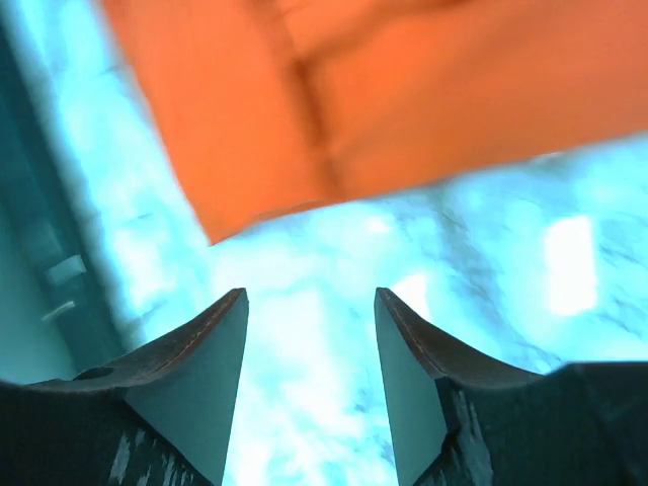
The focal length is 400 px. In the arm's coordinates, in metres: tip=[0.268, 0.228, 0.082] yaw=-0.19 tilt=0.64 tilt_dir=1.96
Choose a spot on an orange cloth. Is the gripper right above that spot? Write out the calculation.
Orange cloth: at (294, 105)
Where the gripper would land: (365, 240)
Error right in the picture ≈ -0.033 m
Error up in the picture ≈ 0.067 m
Picture right, in the arm's axes = (cos(yaw), sin(yaw)) = (cos(-0.19), sin(-0.19)) = (0.982, -0.189)
Picture up, in the arm's axes = (-sin(yaw), cos(yaw)) = (0.189, 0.982)
Move = error right * picture right + error up * picture up = -0.033 * (0.982, -0.189) + 0.067 * (0.189, 0.982) = (-0.020, 0.072) m
Goal = tip + move = (0.268, 0.228) + (-0.020, 0.072) = (0.248, 0.300) m
Length of the move = sqrt((-0.020)^2 + 0.072^2) = 0.075 m
Lined up (within 0.02 m)? 0.075 >= 0.02, so no
